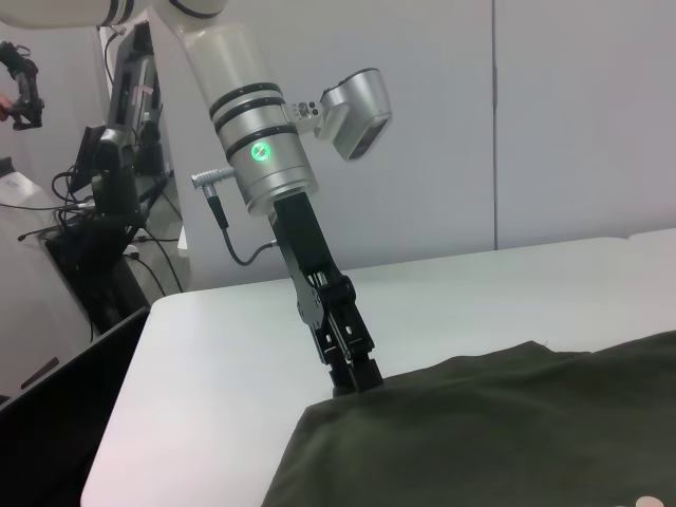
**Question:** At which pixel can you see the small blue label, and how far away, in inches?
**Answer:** no small blue label in view

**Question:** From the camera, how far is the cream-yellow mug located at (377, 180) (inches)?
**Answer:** not in the image

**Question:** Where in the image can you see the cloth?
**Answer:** (393, 433)

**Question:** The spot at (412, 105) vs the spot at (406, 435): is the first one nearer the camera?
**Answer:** nope

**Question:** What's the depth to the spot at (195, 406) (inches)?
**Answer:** 20.0

